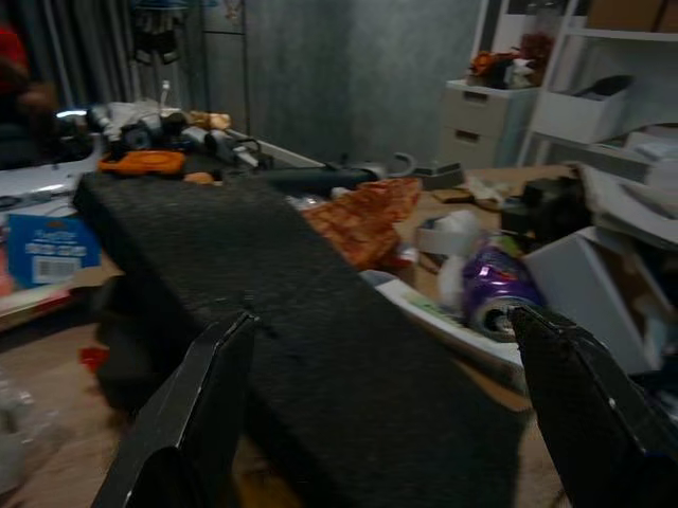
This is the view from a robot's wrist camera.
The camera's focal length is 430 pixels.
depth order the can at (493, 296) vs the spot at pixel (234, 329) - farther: The can at (493, 296).
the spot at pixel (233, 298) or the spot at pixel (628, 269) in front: The spot at pixel (233, 298).
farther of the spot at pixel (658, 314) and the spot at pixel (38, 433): The spot at pixel (658, 314).
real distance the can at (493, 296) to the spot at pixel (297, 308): 18.8 centimeters.
